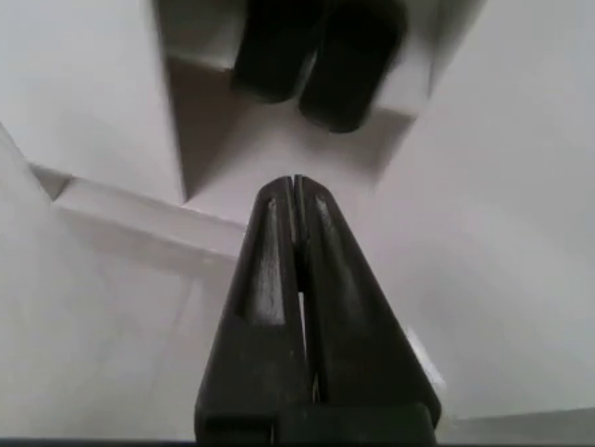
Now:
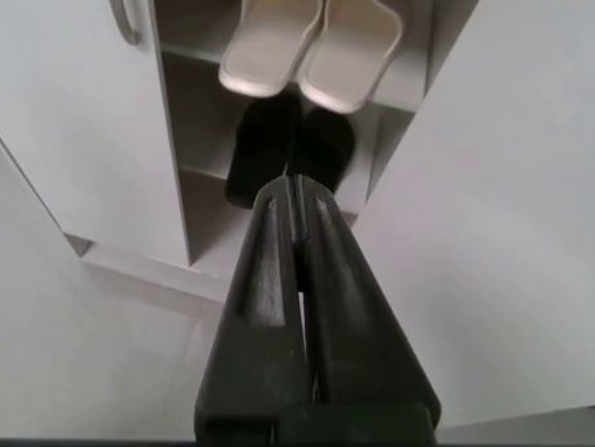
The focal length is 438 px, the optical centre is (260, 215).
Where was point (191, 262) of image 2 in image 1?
[187, 199]
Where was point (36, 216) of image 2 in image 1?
[6, 158]
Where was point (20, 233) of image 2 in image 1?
out of view
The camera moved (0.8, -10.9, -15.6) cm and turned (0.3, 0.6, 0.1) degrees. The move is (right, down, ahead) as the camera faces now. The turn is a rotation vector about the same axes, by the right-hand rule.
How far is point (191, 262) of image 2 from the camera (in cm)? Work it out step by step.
Match in image 1: (187, 199)
Lens distortion: small
With the camera's turn undone = (187, 199) rotated by (-0.3, -0.6, -0.1) degrees = (182, 201)
Parallax in y = 201 - 262 = -61 px
Pixels from centre = 201 - 215 = -14 px
Depth = (focal length * move down - pixels from centre * move ahead) / parallax = (438 * (-10.9) - (-14) * (-15.6)) / (-61) = (-4774.2 - 218.4) / (-61) = -4992.6 / (-61) = 81.8 cm
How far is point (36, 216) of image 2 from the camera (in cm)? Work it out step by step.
Match in image 1: (6, 158)
Lens distortion: small
With the camera's turn undone = (6, 158) rotated by (-0.3, -0.6, -0.1) degrees = (0, 160)
Parallax in y = 160 - 216 = -56 px
Pixels from centre = 160 - 215 = -55 px
Depth = (focal length * move down - pixels from centre * move ahead) / parallax = (438 * (-10.9) - (-55) * (-15.6)) / (-56) = (-4774.2 - 858) / (-56) = -5632.2 / (-56) = 100.6 cm
